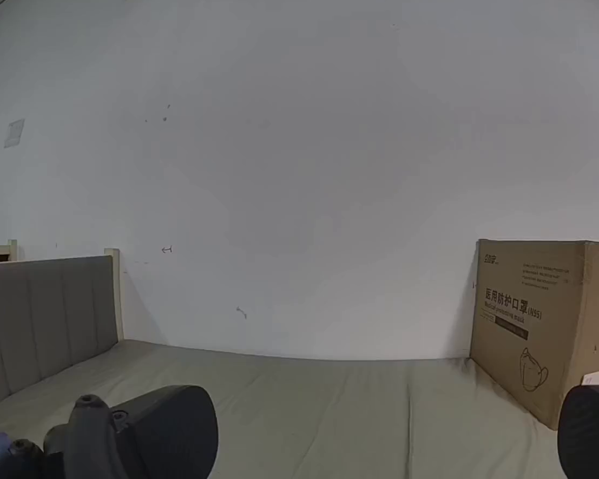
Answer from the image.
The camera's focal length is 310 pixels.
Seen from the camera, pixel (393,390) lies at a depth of eighty-two centimetres.
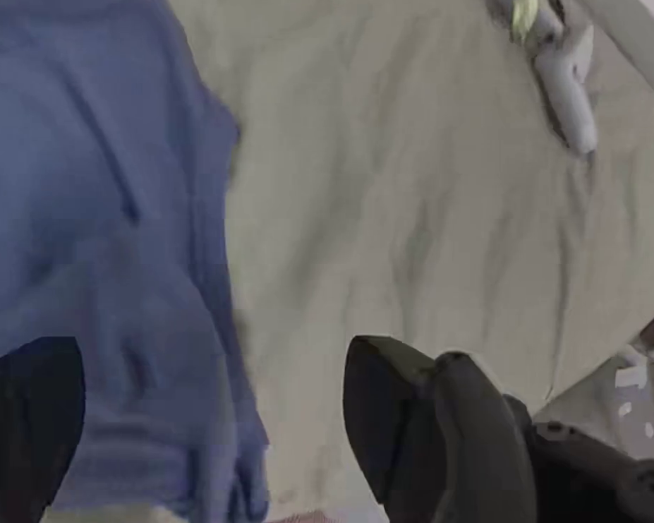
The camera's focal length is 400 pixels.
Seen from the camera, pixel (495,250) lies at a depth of twenty-four centimetres.
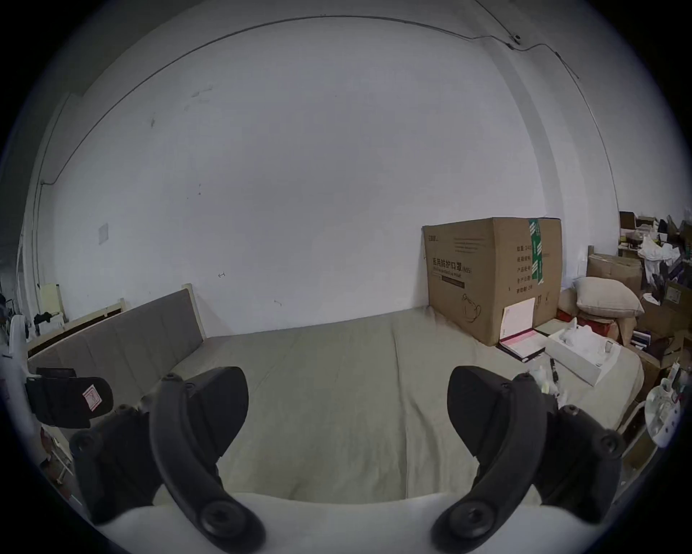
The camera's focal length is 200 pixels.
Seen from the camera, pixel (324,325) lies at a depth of one hundred fourteen centimetres.
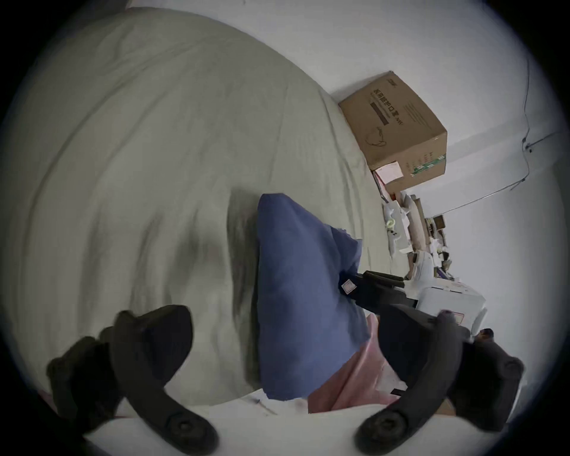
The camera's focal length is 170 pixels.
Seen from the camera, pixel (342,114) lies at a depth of eighty-three centimetres.
